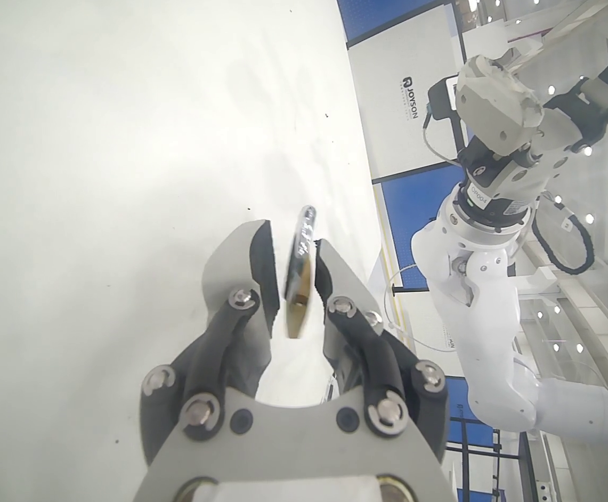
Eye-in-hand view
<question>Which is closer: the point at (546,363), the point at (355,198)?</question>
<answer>the point at (355,198)</answer>
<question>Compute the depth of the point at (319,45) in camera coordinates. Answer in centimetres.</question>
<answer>38.9 cm</answer>
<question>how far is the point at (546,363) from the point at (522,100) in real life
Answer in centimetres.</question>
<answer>562.5 cm</answer>
